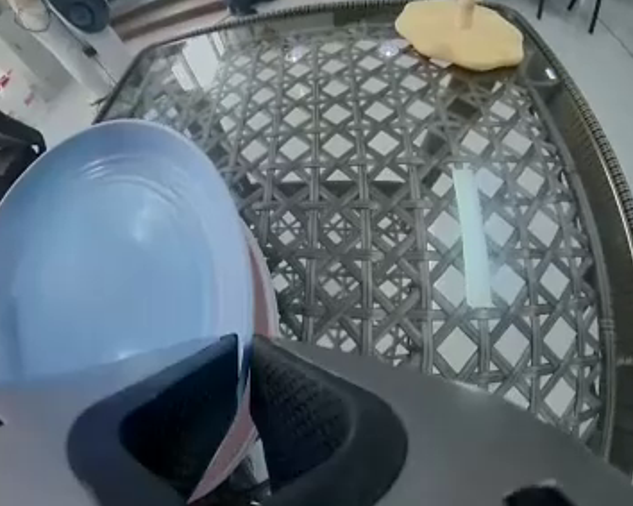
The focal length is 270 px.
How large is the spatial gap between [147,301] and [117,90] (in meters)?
0.382

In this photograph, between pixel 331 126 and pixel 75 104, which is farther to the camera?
pixel 75 104

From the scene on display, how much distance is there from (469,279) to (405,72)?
221 millimetres

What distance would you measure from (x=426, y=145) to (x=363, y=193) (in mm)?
76

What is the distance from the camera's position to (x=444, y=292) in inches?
7.49

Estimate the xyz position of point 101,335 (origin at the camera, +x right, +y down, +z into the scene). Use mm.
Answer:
(-125, 56, 129)

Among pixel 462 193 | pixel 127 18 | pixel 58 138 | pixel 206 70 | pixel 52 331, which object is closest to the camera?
pixel 52 331

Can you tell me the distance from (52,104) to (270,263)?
2906 mm

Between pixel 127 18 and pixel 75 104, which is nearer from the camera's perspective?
pixel 75 104

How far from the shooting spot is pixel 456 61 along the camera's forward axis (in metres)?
0.236

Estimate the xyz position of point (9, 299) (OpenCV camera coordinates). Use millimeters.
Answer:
(-207, 45, 114)

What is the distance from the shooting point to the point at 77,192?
12.9 cm

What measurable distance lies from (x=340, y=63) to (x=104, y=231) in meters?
0.298

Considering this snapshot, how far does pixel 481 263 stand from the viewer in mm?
192

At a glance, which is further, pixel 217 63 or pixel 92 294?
pixel 217 63

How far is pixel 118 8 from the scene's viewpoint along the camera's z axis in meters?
1.570

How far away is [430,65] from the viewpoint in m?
0.256

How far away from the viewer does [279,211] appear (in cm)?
22.1

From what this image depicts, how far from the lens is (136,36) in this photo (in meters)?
1.611

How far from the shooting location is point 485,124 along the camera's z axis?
230mm

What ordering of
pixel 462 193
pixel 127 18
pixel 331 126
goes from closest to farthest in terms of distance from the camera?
pixel 462 193 → pixel 331 126 → pixel 127 18

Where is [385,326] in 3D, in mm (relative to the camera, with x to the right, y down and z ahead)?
(47, 50, 188)

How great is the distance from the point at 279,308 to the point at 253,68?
0.288 meters
